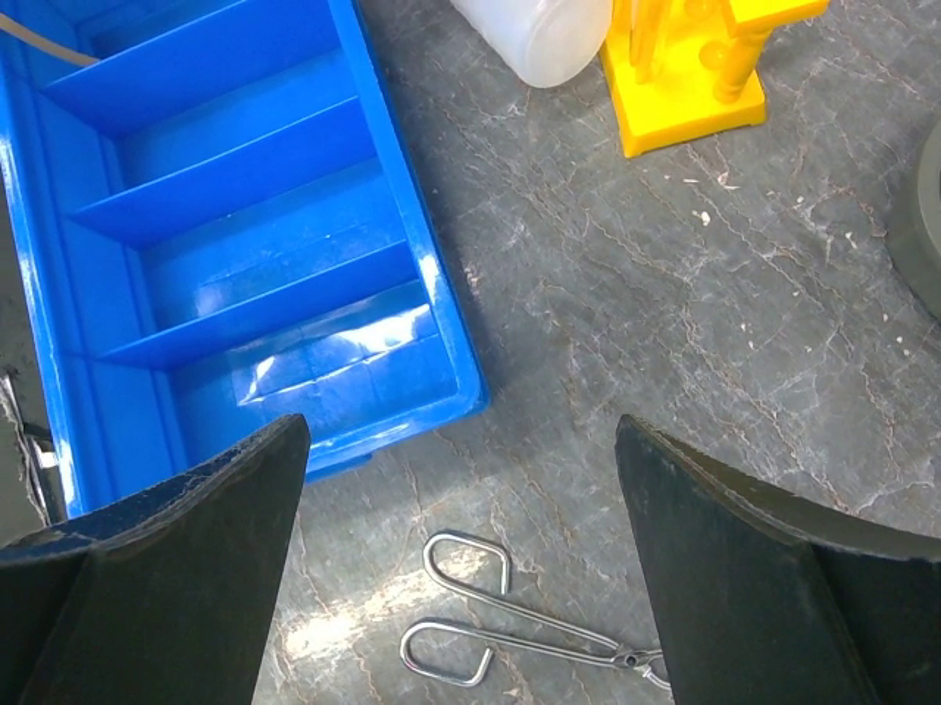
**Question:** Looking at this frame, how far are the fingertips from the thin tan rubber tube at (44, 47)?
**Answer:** 36 cm

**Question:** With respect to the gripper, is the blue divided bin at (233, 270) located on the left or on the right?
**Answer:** Left

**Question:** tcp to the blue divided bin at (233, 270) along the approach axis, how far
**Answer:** 19 cm

